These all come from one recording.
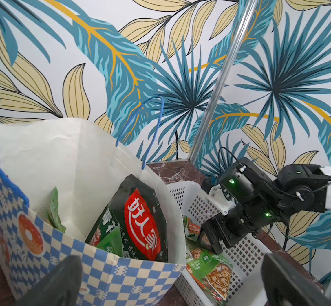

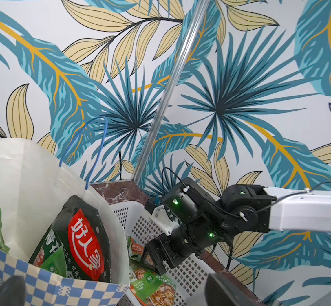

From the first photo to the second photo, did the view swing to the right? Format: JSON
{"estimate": "yes"}
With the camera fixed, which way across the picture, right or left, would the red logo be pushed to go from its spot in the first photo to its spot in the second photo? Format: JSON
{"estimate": "left"}
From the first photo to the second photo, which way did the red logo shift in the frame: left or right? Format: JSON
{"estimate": "left"}
